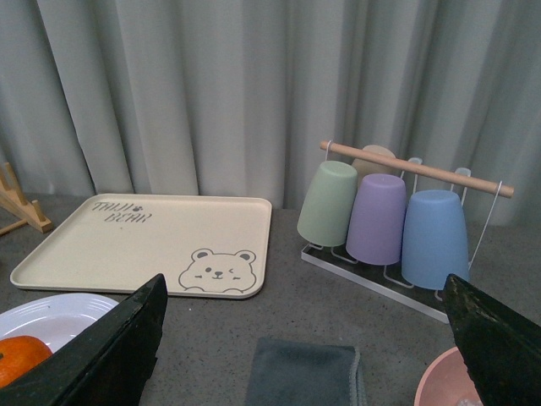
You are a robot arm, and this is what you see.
TCP correction for the plate @ (53, 319) (centimeters): left: 28.0, down: 26.0
claw tip to the grey cloth @ (293, 374) distance (centimeters): 31.0
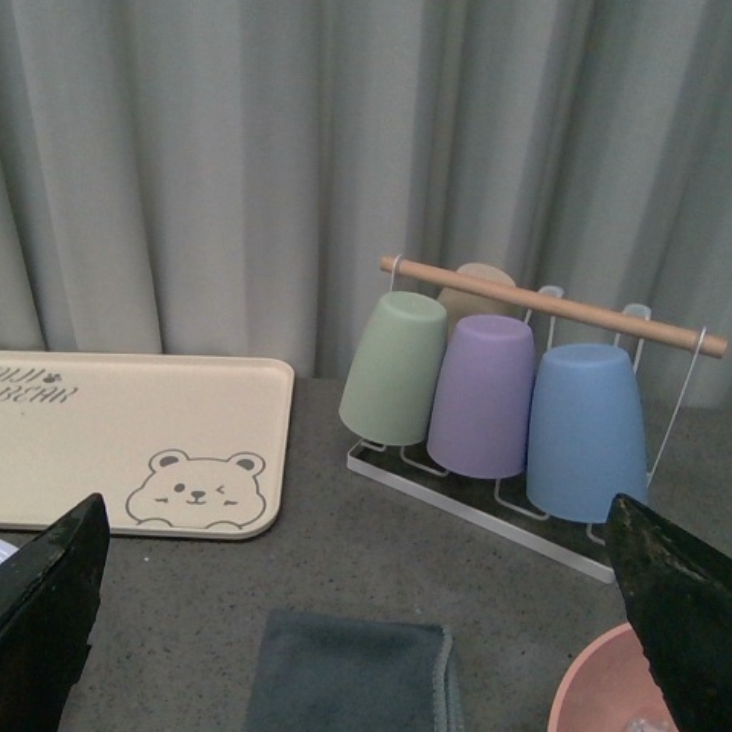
TCP correction for the grey cloth @ (343, 674) (centimeters): right: 2.1, down: 27.1
claw tip to the pink bowl @ (584, 702) distance (centimeters): 25.5
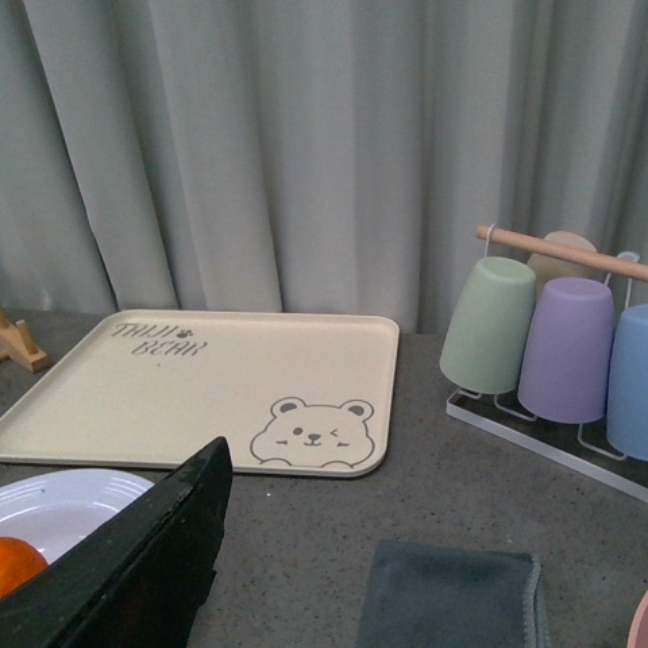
TCP correction for the grey cloth @ (440, 597) (centimeters): right: 2.1, down: 27.0
claw tip to the plate @ (53, 509) distance (centimeters): 43.6
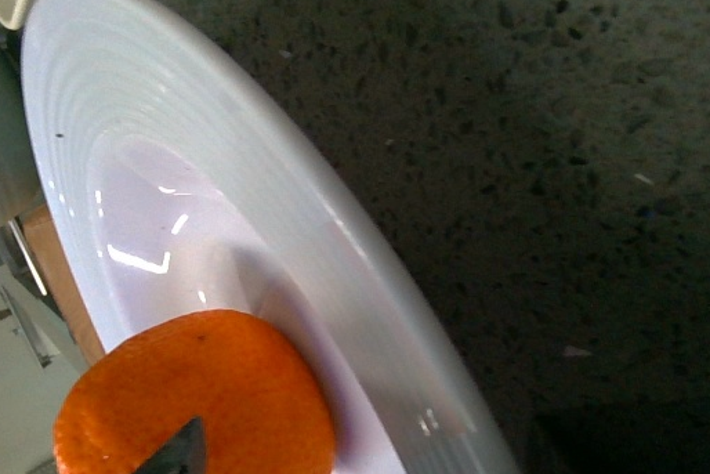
TCP correction for the plate @ (191, 196) (centimeters): left: 4.2, up: 1.9
